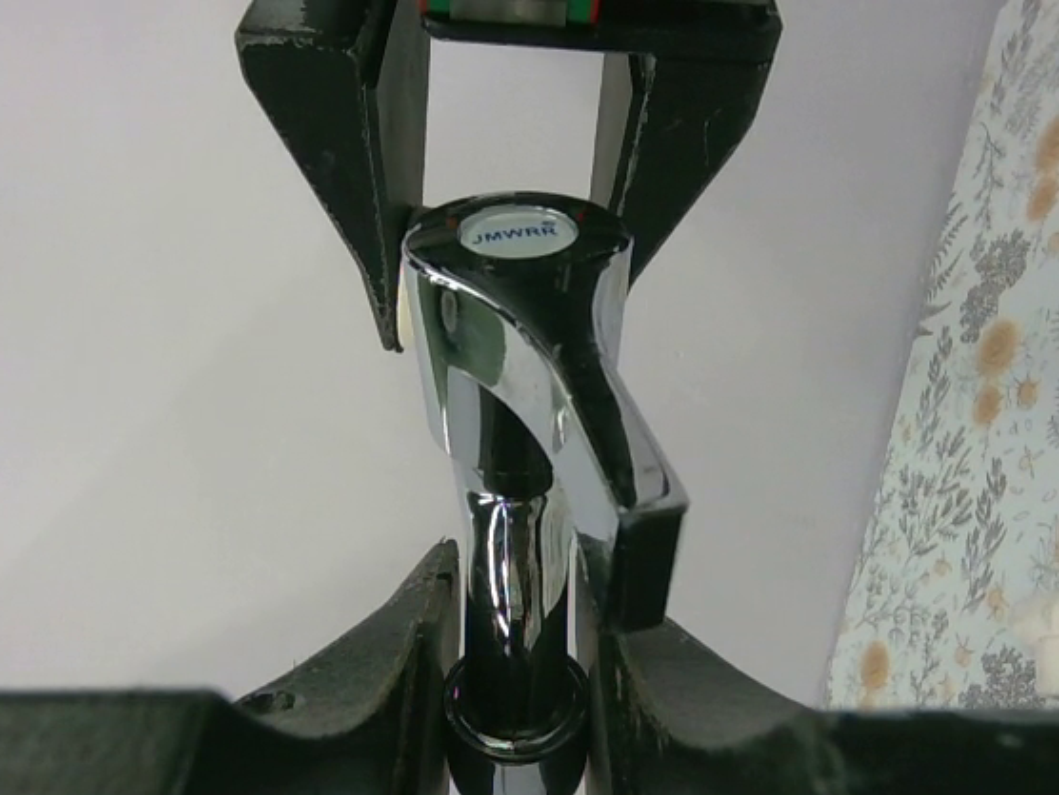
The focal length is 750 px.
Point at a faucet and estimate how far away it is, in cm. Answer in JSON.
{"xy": [515, 277], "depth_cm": 9.0}
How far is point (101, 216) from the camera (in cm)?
60.4
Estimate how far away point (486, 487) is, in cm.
10.3
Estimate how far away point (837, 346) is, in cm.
65.1
